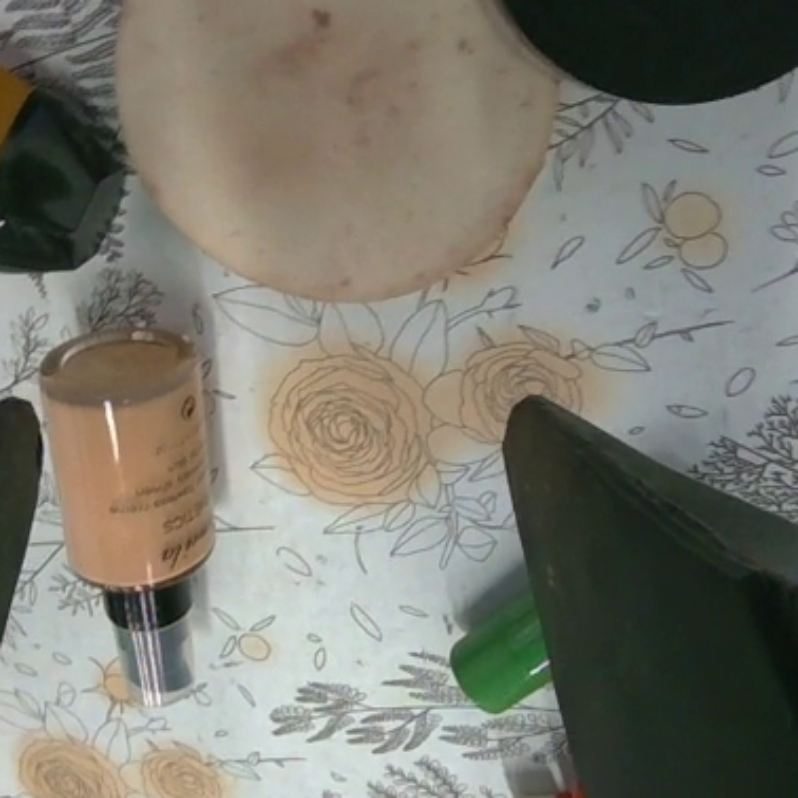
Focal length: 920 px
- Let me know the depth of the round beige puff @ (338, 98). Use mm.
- 177 mm.
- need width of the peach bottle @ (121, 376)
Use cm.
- 3.3 cm.
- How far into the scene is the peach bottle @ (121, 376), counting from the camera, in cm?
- 19.9 cm.
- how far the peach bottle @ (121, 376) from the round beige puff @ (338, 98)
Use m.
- 0.075 m.
